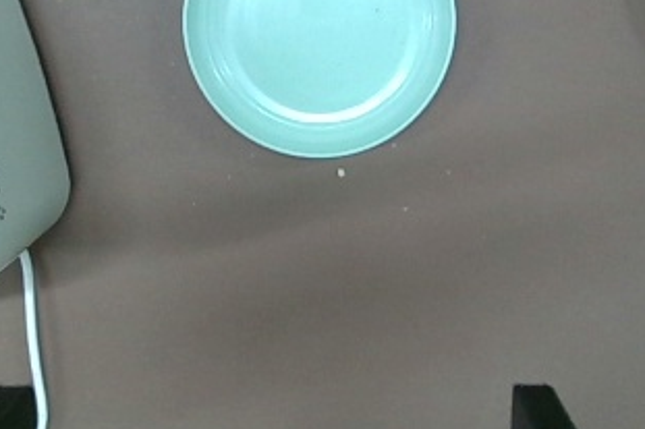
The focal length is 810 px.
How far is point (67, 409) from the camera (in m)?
0.651
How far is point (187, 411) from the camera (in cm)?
65.3
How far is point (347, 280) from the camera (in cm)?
63.8
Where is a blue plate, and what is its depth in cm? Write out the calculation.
Pixel: (318, 7)
Opposite edges: (183, 20), (455, 20)
Apparent span = 455 - 183 = 272 px
Actual span: about 19.8 cm
Distance from the camera = focal length * actual span / apparent span = 810 * 19.8 / 272 = 59.0 cm
